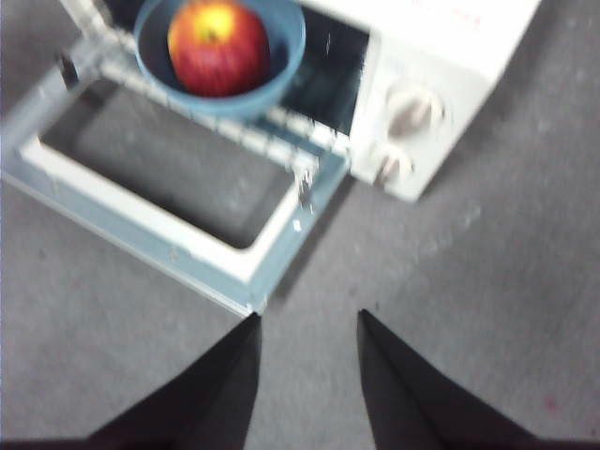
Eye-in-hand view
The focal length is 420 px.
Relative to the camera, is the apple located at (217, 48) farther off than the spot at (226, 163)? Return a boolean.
false

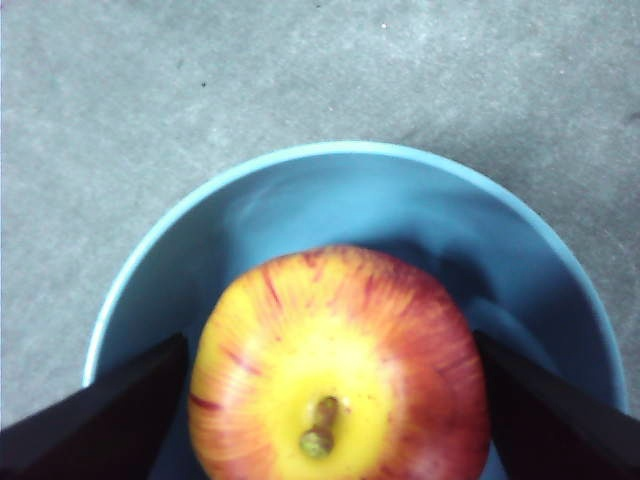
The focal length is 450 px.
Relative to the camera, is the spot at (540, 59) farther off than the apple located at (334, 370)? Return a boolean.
true

